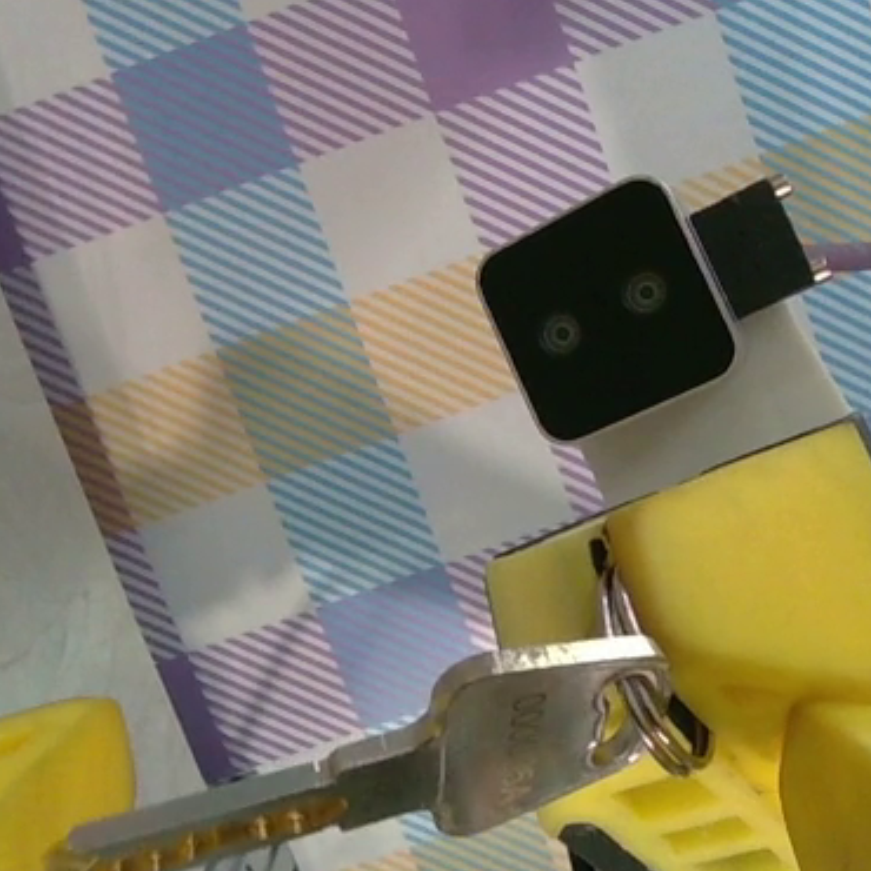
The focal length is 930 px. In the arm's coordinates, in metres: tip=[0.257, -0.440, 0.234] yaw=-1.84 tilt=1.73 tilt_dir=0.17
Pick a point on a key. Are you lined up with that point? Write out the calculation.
Key: pixel (514, 733)
Going straight down, the gripper lands at: (458, 750)
Offset right in the image ≈ -0.004 m
Offset up in the image ≈ -0.012 m
Image right, in the arm's axes = (cos(yaw), sin(yaw)) = (cos(-1.84), sin(-1.84)) = (-0.266, -0.964)
Image up, in the arm's axes = (-sin(yaw), cos(yaw)) = (0.964, -0.266)
Move = offset right × image right + offset up × image up = -0.004 × (-0.266, -0.964) + (-0.012) × (0.964, -0.266) = (-0.011, 0.007) m
New position = tip + move = (0.257, -0.440) + (-0.011, 0.007) = (0.246, -0.433) m
Distance to move = √((-0.011)² + 0.007²) = 0.013 m
Lined up (within 0.02 m)? 0.013 < 0.02, so yes
